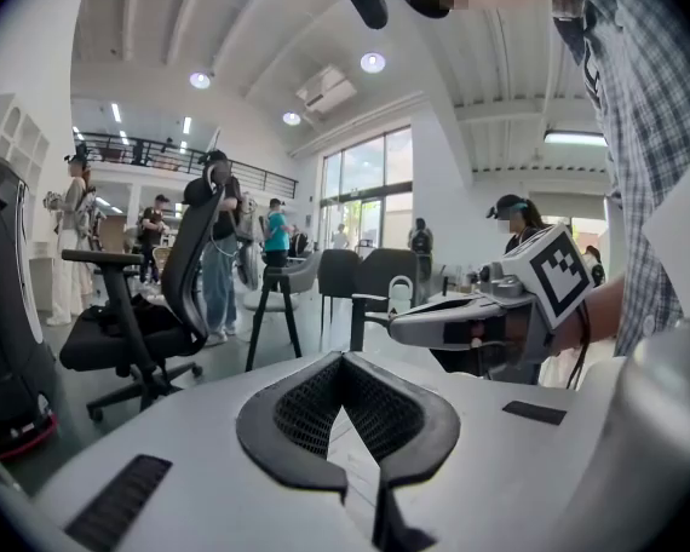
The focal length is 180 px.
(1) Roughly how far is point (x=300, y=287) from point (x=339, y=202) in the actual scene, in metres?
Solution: ~4.285 m
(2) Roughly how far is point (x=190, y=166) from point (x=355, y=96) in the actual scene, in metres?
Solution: ~4.614 m
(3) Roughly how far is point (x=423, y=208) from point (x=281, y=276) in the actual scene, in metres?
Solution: ~3.338 m
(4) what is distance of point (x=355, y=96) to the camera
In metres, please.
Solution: ~3.418 m
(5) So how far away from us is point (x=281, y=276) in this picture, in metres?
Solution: ~0.963 m
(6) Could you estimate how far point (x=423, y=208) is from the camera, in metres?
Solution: ~3.363 m
